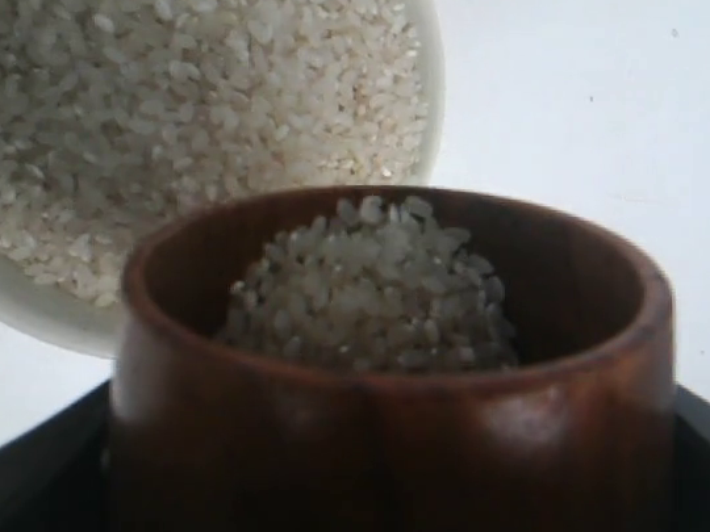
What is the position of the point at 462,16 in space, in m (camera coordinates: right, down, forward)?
(0.037, -0.085, 0.219)

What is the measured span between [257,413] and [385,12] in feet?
0.395

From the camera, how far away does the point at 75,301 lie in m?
0.157

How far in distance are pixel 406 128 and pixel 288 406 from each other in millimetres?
115

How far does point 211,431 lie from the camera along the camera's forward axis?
0.071 metres

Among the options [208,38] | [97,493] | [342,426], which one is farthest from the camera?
[208,38]

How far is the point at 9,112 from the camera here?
139mm

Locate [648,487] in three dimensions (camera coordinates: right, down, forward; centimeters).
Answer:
(3.7, 2.8, 8.2)

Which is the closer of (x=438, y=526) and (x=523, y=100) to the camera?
(x=438, y=526)

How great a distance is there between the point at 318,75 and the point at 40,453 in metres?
0.106

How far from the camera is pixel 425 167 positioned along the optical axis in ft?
0.567

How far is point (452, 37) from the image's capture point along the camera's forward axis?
0.221 m

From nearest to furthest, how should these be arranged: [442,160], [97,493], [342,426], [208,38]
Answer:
[342,426]
[97,493]
[208,38]
[442,160]

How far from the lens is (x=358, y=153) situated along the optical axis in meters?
0.166

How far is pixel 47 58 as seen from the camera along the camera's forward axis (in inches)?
5.38

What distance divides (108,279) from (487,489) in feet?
0.385

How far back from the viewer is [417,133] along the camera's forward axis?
170 millimetres

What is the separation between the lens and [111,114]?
0.143 meters

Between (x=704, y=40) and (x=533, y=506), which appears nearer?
(x=533, y=506)

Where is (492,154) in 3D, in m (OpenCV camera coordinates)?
(0.052, -0.042, 0.244)

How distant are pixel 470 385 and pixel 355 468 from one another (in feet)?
0.047

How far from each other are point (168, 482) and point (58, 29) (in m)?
0.102

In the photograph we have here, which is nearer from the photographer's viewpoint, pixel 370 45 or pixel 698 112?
pixel 370 45
